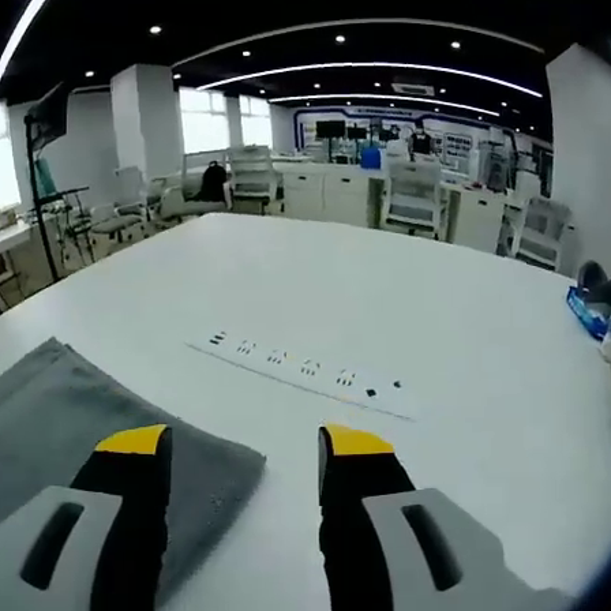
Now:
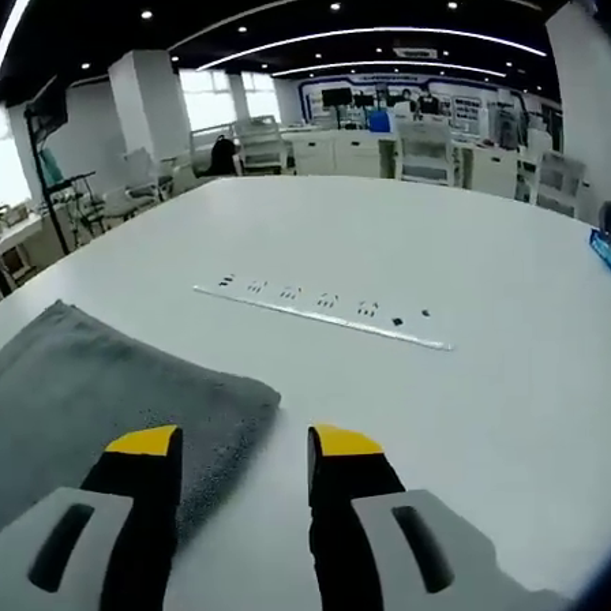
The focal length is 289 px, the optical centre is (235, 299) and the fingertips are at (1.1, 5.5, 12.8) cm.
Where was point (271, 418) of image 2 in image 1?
[258, 480]
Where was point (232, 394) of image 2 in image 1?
[225, 456]
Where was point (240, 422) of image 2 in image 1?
[232, 481]
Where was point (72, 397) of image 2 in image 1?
[73, 445]
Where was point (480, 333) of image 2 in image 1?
[447, 403]
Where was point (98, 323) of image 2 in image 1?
[96, 370]
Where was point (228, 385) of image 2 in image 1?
[221, 447]
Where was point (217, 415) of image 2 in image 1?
[212, 473]
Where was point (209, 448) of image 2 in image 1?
[206, 499]
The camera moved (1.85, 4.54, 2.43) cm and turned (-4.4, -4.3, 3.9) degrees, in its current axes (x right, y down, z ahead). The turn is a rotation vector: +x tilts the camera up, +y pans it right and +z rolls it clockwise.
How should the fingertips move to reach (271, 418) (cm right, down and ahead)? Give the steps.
Match in image 1: (258, 480)
Lens distortion: too large to triangulate
Estimated depth ≈ 18.4 cm
Right of the camera ≈ 2.4 cm
Down from the camera ≈ 8.1 cm
From the fingertips = (right, down, depth) - fingertips = (2.4, 8.1, 18.4) - (1.1, 5.5, 12.8) = (1.3, 2.6, 5.6) cm
Between the fingers? no
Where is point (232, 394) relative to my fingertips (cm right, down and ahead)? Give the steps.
Match in image 1: (225, 456)
Lens distortion: too large to triangulate
Estimated depth ≈ 20.2 cm
Right of the camera ≈ -0.2 cm
Down from the camera ≈ 7.0 cm
From the fingertips = (right, down, depth) - fingertips = (-0.2, 7.0, 20.2) - (1.1, 5.5, 12.8) = (-1.3, 1.5, 7.4) cm
Between the fingers? no
